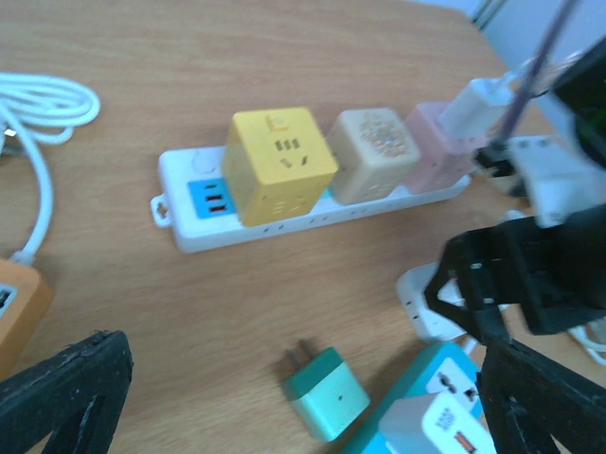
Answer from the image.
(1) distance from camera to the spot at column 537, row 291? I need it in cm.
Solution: 19.7 cm
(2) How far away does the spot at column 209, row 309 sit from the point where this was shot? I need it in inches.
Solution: 10.4 in
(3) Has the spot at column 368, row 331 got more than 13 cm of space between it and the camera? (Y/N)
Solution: Y
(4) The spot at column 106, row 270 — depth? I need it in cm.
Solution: 25.6 cm
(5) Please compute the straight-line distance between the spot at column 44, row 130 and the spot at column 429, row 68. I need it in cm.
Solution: 49.1 cm
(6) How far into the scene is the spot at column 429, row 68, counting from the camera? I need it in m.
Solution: 0.542 m
